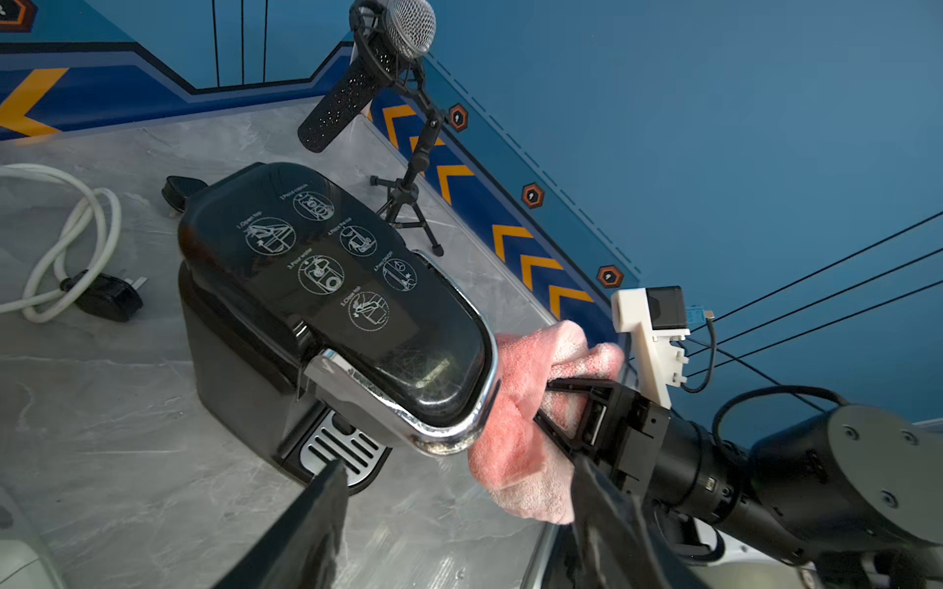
Down or up in the picture: which way must the black coffee machine near 345,350 go to end up at the pink cloth near 518,465? Answer: Down
In comparison with the plug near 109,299, is the pink cloth near 518,465 positioned left or right in the photo? Answer: Right
Looking at this image, is the pink cloth near 518,465 placed to the right or the left of the black coffee machine near 345,350? Answer: Right
If the black coffee machine near 345,350 is the reference, is the plug farther from the camera or closer? Answer: Farther
which direction in depth does the black coffee machine near 345,350 travel to get to the pink cloth near 518,465: farther from the camera or closer to it? Answer: Farther
